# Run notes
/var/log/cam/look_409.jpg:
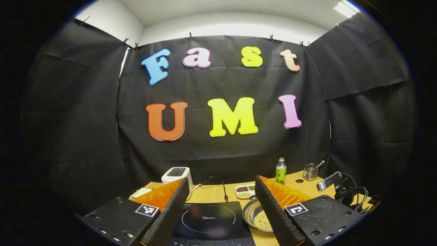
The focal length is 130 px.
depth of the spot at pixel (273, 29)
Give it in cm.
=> 93.2 centimeters
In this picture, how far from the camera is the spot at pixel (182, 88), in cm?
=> 85.3 centimeters
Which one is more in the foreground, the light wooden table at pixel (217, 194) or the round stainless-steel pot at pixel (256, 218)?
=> the round stainless-steel pot
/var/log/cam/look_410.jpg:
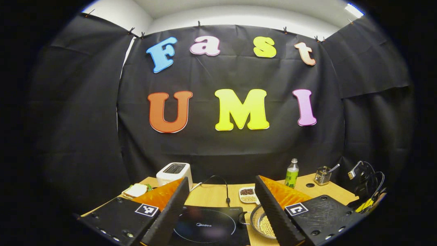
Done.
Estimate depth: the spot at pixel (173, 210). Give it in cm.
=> 7.4 centimeters
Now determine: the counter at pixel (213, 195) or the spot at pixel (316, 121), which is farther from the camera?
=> the spot at pixel (316, 121)
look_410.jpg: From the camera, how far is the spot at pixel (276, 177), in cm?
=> 73.0 centimeters
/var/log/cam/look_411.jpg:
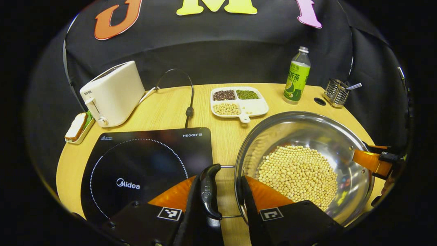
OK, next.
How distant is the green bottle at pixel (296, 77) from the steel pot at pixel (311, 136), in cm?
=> 19.4 centimeters
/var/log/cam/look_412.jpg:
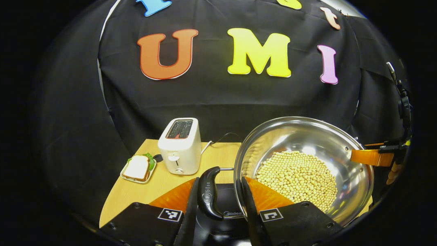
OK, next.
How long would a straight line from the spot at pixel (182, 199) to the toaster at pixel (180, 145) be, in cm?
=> 26.2 centimeters
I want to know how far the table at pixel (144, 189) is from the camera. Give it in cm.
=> 32.9 centimeters
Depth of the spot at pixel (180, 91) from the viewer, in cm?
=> 55.4 centimeters
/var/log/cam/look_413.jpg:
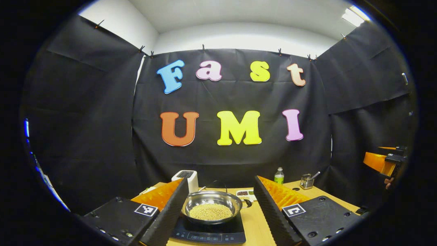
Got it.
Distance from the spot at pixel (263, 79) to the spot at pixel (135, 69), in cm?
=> 115.9 centimeters
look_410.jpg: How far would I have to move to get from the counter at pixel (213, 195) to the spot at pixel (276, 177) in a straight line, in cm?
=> 47.4 centimeters
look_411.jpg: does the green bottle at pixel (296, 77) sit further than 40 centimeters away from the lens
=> no
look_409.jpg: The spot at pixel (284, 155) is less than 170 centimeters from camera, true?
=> yes
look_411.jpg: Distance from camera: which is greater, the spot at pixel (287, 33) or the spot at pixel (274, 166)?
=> the spot at pixel (287, 33)
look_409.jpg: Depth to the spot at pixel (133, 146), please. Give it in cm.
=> 80.7 centimeters
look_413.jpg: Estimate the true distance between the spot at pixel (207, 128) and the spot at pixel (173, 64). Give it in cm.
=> 72.0 centimeters
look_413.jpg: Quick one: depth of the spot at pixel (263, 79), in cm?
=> 98.7 centimeters
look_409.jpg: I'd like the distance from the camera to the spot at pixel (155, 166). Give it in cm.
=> 81.1 centimeters
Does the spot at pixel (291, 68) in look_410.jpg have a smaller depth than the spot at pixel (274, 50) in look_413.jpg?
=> yes
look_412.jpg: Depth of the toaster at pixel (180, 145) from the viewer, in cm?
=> 34.2 centimeters
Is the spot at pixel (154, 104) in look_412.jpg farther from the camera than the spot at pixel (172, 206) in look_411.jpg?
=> yes
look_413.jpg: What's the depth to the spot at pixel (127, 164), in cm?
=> 79.9 centimeters
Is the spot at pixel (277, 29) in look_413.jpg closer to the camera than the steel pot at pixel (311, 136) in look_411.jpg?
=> no
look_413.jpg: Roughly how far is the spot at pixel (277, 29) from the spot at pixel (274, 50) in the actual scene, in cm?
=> 54.8 centimeters
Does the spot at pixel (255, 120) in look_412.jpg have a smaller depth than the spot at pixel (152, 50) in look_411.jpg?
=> no
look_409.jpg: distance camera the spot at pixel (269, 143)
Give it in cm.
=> 83.5 centimeters
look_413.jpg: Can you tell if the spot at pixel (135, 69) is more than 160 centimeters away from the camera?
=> no
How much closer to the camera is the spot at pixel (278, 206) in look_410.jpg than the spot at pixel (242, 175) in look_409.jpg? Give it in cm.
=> 76.7 centimeters
